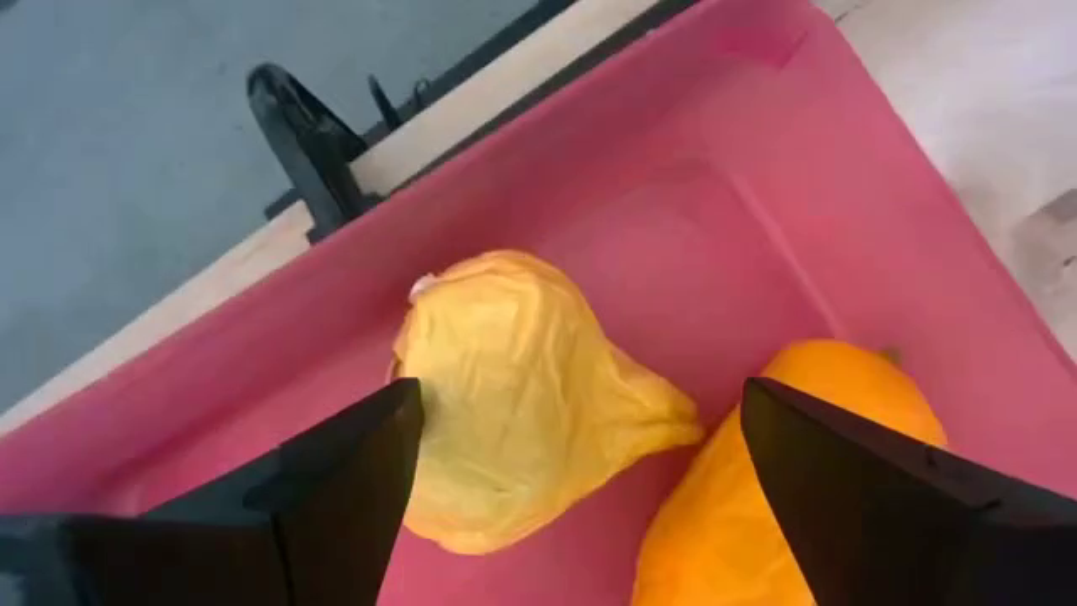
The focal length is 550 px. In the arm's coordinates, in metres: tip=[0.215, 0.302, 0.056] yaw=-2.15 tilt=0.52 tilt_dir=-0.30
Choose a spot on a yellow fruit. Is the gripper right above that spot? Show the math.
Yellow fruit: at (716, 556)
Spot straight below the gripper: (597, 401)
Offset right in the image ≈ 0.026 m
Offset up in the image ≈ -0.036 m
Image right, in the arm's axes = (cos(yaw), sin(yaw)) = (cos(-2.15), sin(-2.15)) = (-0.547, -0.837)
Image up, in the arm's axes = (-sin(yaw), cos(yaw)) = (0.837, -0.547)
Move = offset right · image right + offset up · image up = 0.026 · (-0.547, -0.837) + (-0.036) · (0.837, -0.547) = (-0.044, -0.002) m
New position = tip + move = (0.215, 0.302) + (-0.044, -0.002) = (0.171, 0.300) m
Distance to move = √((-0.044)² + (-0.002)²) = 0.044 m
Lined up (within 0.02 m)? 0.044 ≥ 0.02, so no
